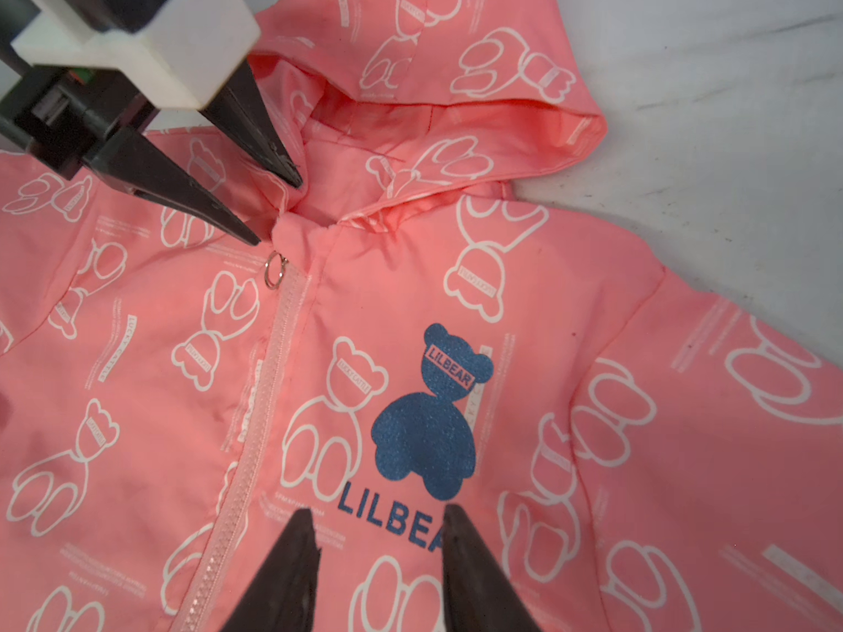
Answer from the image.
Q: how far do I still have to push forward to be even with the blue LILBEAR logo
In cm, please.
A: about 7.4 cm
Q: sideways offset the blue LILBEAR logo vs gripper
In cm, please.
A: right by 2.5 cm
